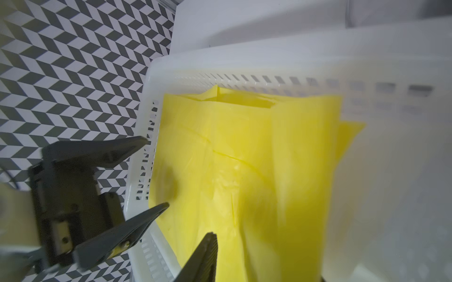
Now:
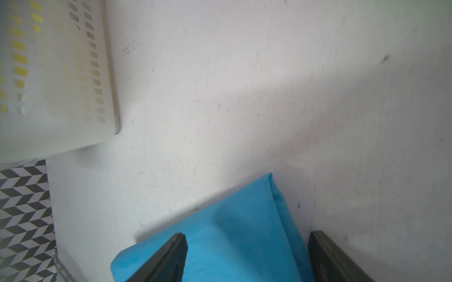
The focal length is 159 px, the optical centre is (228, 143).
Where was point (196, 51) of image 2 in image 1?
out of view
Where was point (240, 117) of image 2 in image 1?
out of view
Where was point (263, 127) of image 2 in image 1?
out of view
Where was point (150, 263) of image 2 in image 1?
on the gripper
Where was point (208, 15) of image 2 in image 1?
out of view
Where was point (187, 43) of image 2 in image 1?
out of view
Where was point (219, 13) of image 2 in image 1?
out of view
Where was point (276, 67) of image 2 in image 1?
out of view
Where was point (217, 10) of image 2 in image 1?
out of view
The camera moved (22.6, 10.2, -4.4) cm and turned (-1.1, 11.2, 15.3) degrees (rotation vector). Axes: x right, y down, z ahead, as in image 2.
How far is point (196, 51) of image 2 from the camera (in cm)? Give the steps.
In image 1: out of view, so can't triangulate
Depth by eye: about 13.2 cm
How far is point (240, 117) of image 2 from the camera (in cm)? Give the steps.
In image 1: out of view, so can't triangulate
Depth by eye: about 11.5 cm
